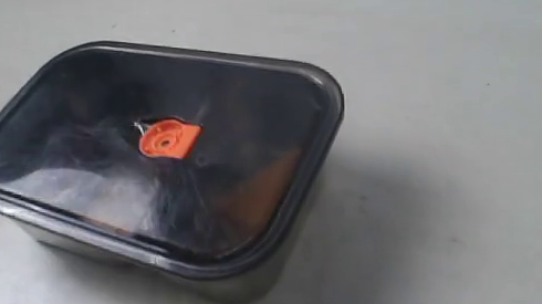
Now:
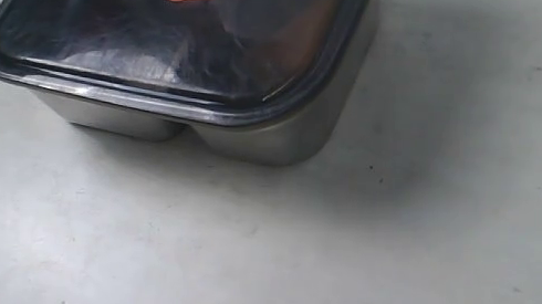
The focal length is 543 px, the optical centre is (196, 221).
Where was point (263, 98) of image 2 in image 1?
[223, 255]
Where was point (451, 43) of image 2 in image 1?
[383, 208]
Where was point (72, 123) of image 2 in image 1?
[38, 240]
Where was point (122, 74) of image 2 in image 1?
[93, 215]
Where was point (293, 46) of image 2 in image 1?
[250, 212]
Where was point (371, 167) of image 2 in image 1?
out of view
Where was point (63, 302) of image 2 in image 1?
out of view
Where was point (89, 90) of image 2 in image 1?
[61, 226]
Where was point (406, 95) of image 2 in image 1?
[344, 250]
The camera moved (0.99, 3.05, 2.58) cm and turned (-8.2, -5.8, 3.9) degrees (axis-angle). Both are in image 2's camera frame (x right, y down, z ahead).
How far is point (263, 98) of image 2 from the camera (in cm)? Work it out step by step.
In image 1: (223, 255)
Lens distortion: small
Corrected for the turn = (223, 255) rotated by (8.2, 5.8, -3.9) degrees = (278, 173)
Disparity in y = 173 - 98 = 75 px
Pixels from centre = 173 - 221 = -48 px
Depth = (focal length * move down - pixels from centre * move ahead) / disparity = (543 * 3.05 - (-48) * 2.58) / 75 = (1656.15 - (-123.84)) / 75 = 1779.99 / 75 = 23.7 cm
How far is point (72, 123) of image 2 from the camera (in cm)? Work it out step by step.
In image 1: (38, 240)
Lens distortion: small
Corrected for the turn = (38, 240) rotated by (8.2, 5.8, -3.9) degrees = (95, 171)
Disparity in y = 171 - 123 = 48 px
Pixels from centre = 171 - 221 = -50 px
Depth = (focal length * move down - pixels from centre * move ahead) / disparity = (543 * 3.05 - (-50) * 2.58) / 48 = (1656.15 - (-129)) / 48 = 1785.15 / 48 = 37.2 cm
